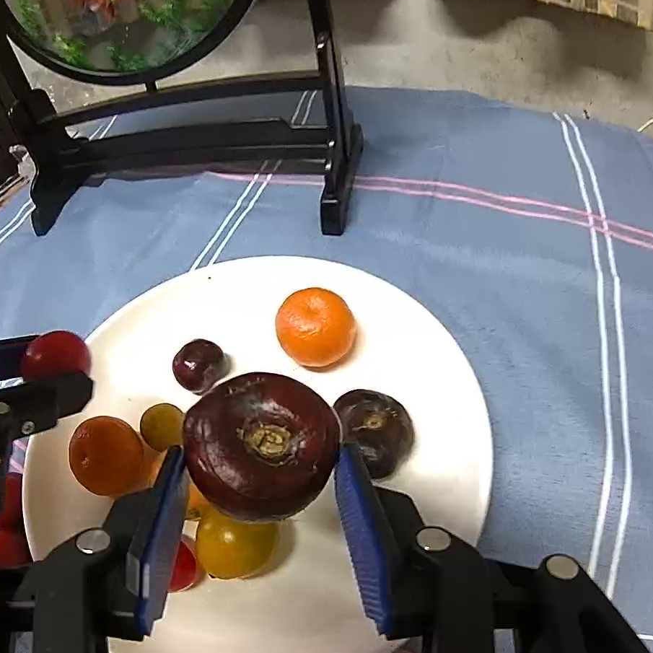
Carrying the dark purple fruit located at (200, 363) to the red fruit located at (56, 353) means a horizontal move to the left in the frame.
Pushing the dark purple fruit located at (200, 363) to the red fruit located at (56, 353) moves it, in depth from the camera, closer
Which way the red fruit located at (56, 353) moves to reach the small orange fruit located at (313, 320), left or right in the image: right.
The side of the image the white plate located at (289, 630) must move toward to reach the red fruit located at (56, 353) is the left.
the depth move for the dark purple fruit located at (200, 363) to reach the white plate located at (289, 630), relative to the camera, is closer
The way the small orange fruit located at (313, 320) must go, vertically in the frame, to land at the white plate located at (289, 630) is down.
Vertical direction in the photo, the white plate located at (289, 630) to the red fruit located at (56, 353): up.
